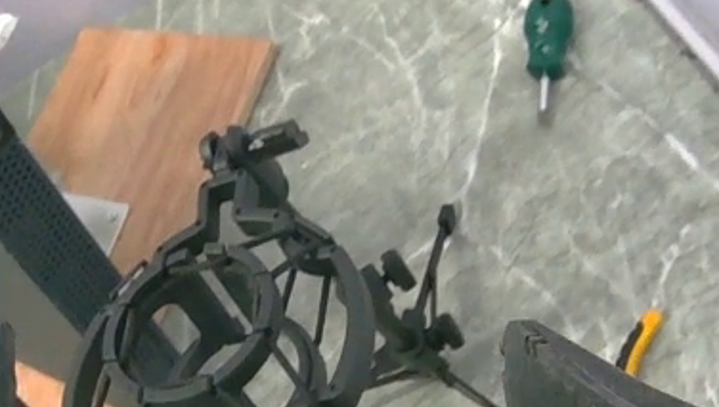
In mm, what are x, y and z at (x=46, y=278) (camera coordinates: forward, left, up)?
(429, 167, -40)

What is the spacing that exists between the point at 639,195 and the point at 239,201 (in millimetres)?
346

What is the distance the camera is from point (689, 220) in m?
0.524

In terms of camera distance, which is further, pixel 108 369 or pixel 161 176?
pixel 161 176

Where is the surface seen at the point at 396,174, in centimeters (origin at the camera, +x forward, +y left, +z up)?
(61.0, -2.5, 2.0)

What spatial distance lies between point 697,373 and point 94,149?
0.502m

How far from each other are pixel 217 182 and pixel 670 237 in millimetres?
343

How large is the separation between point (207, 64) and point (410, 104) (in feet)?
0.626

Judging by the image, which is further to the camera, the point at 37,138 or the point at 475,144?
the point at 37,138

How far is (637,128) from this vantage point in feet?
1.846

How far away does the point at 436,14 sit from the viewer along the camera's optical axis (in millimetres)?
663

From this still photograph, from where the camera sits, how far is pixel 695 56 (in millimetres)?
578

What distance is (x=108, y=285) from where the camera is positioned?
469 mm

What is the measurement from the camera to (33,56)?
799 mm

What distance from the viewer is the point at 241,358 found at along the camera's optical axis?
0.214 m

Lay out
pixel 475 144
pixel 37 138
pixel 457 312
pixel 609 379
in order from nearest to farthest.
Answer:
pixel 609 379 → pixel 457 312 → pixel 475 144 → pixel 37 138

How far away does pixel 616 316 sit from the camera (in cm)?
51.2

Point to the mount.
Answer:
(213, 348)
